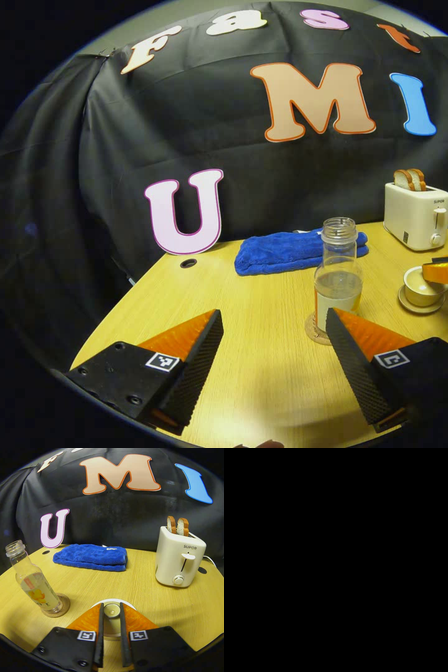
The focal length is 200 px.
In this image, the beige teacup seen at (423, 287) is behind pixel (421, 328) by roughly 3.7 centimeters.
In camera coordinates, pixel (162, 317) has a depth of 36.9 centimeters.
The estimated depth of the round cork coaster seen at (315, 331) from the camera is 22.7 centimeters.
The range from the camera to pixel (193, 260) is 60.6 centimeters.
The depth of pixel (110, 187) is 66.9 centimeters.
